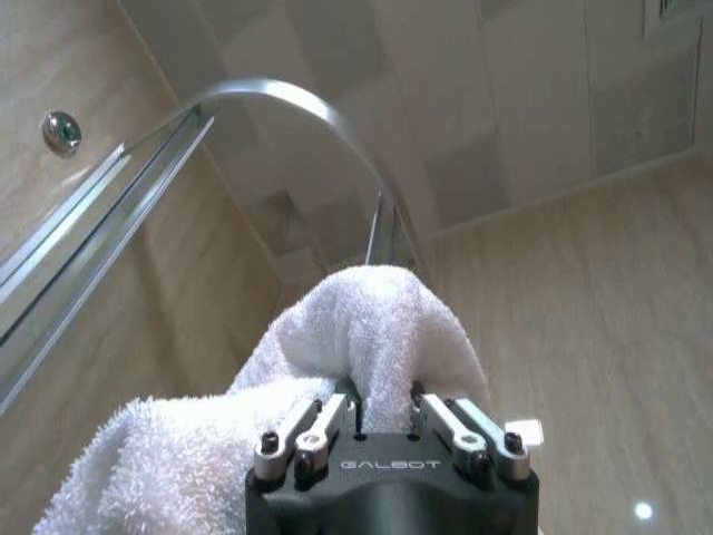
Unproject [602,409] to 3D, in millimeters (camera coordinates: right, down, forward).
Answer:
(678, 287, 1001)

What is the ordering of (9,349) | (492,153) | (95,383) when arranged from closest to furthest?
(9,349), (95,383), (492,153)

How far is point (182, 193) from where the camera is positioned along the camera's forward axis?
148.6 cm

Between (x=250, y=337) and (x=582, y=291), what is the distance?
4.430 ft

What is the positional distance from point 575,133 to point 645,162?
0.293 metres

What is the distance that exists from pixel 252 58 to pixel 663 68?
1.457 m

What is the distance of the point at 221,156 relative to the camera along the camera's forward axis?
1615 millimetres

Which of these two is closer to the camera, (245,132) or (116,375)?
(116,375)

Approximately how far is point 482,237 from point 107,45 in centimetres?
157.3

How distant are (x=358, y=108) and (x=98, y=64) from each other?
938mm

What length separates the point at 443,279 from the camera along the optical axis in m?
1.534

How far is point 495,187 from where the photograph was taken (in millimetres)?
1523

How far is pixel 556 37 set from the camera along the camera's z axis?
1.203 m

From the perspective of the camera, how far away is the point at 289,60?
1.369 meters

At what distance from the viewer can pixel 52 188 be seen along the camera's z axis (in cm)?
107.2

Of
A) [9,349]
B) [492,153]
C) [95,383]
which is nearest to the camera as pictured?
[9,349]

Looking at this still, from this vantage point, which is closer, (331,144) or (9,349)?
(9,349)

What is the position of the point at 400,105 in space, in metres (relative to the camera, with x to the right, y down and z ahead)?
(0.158, -0.485, 1.394)

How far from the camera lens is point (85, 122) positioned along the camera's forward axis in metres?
1.192

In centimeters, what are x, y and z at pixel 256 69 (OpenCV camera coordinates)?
(-40.1, -59.3, 140.1)

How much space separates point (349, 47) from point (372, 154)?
0.401m

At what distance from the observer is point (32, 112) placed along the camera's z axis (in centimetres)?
106.7
